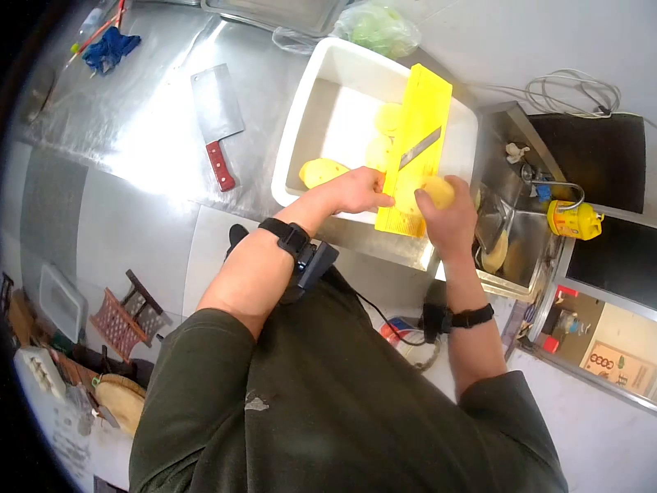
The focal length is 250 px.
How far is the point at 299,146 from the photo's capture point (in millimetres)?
472

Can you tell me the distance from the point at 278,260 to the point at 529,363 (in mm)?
1329

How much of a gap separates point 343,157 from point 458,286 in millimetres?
362

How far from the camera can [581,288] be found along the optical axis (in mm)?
955

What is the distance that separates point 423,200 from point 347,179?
0.392 ft

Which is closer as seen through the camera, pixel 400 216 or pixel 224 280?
pixel 224 280

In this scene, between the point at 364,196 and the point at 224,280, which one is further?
the point at 364,196

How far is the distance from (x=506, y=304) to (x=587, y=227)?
25.78 inches

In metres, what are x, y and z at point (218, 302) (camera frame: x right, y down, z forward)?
(-0.118, 0.057, 0.244)

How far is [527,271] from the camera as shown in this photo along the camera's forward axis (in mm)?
1196

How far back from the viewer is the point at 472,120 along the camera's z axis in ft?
1.553

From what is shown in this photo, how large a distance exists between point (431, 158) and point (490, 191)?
76.7 centimetres

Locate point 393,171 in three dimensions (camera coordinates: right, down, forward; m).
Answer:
(0.109, -0.131, 0.417)

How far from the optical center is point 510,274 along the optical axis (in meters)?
1.160

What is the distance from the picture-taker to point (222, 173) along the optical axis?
1.422 ft

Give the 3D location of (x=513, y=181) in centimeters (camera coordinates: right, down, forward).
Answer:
(91.7, -34.3, 99.4)

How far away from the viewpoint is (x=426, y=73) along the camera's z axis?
1.262 ft

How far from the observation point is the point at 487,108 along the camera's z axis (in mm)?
574

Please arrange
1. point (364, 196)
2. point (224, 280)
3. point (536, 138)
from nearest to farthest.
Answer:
1. point (224, 280)
2. point (364, 196)
3. point (536, 138)

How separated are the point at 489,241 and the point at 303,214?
102.2 cm

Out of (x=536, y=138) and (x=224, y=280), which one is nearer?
(x=224, y=280)

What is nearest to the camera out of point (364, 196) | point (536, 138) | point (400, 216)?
point (364, 196)

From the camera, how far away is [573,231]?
74.8 centimetres
